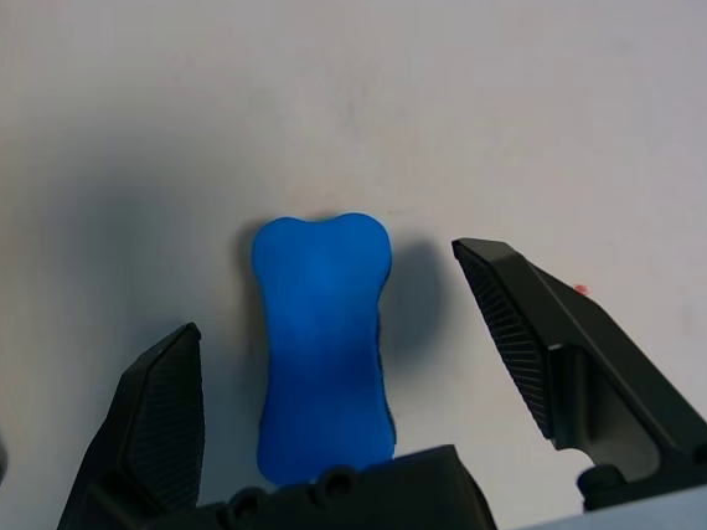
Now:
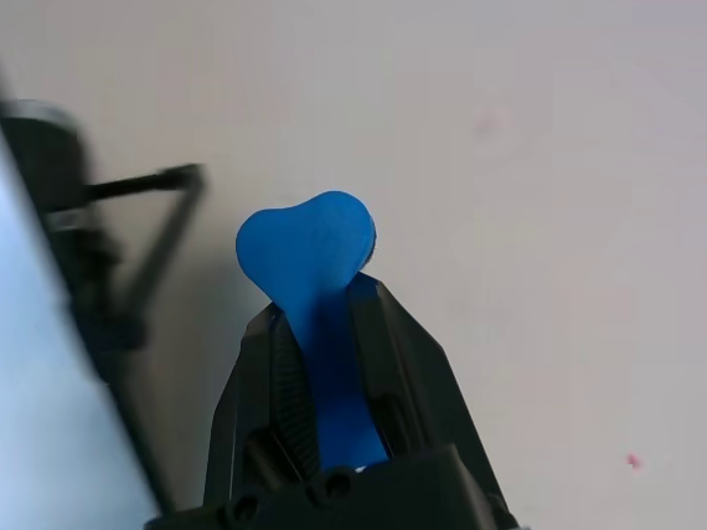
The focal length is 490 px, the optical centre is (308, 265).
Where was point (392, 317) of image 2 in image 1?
on the gripper
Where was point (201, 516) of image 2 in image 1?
on the gripper
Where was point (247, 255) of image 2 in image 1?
moved
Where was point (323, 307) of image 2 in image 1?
moved
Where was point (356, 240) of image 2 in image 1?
moved
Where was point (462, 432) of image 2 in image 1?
on the gripper
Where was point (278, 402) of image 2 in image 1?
on the gripper
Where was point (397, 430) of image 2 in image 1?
on the gripper
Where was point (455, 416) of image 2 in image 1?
on the gripper
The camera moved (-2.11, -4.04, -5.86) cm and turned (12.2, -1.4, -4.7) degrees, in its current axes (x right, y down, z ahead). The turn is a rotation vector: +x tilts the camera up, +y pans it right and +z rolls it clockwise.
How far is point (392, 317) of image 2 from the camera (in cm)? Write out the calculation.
In image 1: it moves with the camera, so can't triangulate
Depth: about 10.7 cm
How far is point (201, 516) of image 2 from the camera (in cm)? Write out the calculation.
In image 1: it moves with the camera, so can't triangulate
Depth: about 6.8 cm
